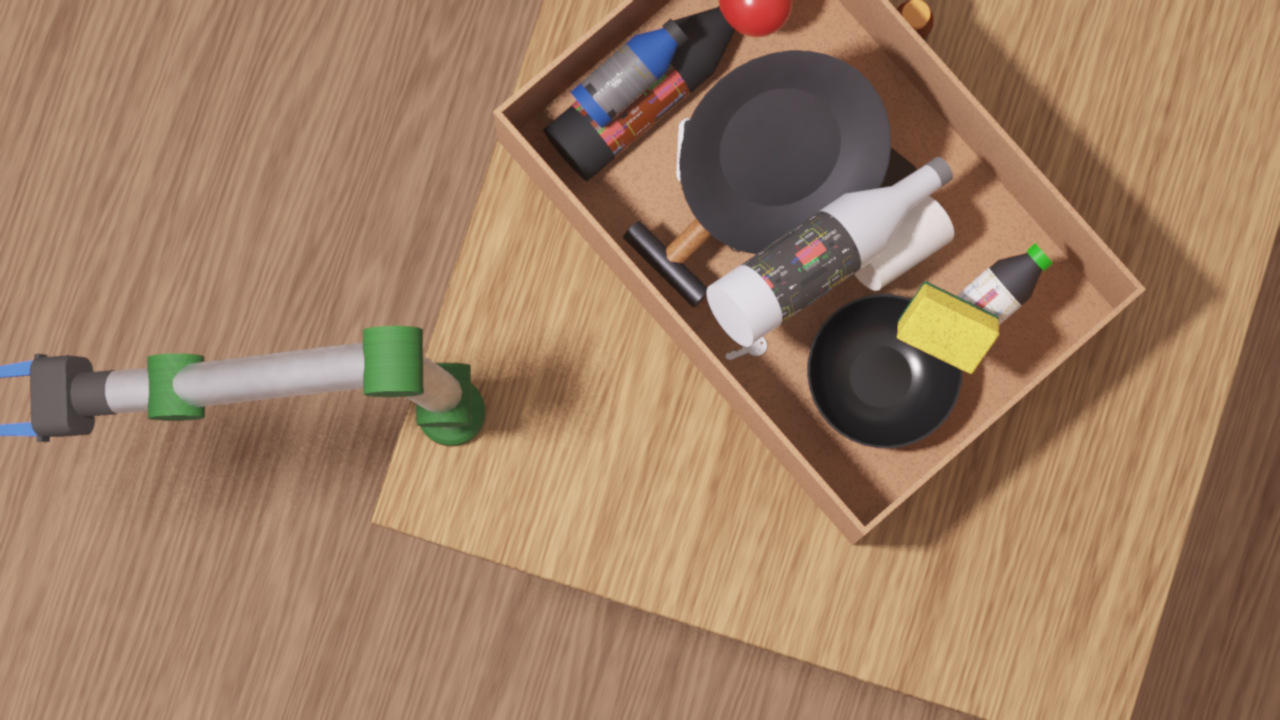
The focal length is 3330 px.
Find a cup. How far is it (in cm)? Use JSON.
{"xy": [909, 244], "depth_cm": 360.6}
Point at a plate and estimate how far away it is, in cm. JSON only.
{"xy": [781, 146], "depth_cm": 356.4}
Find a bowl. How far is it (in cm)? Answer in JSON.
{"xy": [878, 376], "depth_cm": 369.1}
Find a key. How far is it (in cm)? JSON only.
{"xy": [751, 350], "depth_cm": 369.3}
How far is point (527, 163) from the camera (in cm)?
364.0
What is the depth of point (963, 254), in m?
3.712
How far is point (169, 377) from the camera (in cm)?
335.4
